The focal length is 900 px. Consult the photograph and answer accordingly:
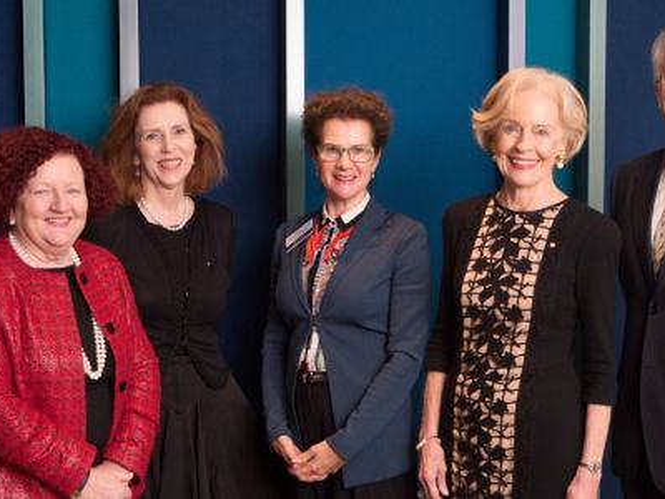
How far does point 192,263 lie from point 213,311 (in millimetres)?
145

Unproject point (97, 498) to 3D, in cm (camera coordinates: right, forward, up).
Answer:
(-53, 206, -56)

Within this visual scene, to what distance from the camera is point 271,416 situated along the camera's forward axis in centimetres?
241

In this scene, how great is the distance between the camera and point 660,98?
7.34 ft

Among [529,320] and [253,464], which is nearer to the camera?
[529,320]

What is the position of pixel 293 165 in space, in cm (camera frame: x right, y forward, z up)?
(-13, 294, 27)

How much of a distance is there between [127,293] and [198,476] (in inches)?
22.1

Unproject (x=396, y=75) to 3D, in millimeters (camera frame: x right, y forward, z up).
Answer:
(215, 3035, 584)

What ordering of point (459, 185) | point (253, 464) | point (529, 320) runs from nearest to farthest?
point (529, 320)
point (253, 464)
point (459, 185)

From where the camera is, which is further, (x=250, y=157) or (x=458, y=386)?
(x=250, y=157)

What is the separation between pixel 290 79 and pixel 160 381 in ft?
3.57

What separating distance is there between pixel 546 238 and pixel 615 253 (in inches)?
6.5

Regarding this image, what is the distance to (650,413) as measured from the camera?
7.05 feet

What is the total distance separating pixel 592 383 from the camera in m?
2.09

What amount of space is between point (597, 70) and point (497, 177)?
1.65ft

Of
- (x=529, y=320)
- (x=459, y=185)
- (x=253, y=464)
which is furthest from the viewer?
(x=459, y=185)

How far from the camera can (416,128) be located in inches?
121

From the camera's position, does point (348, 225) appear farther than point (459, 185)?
No

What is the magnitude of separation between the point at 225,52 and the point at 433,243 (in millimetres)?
948

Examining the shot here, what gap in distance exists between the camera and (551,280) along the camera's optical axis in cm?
210

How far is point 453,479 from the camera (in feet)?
7.27

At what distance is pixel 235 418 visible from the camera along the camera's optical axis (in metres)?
2.52

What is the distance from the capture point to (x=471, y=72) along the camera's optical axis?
3.08 m
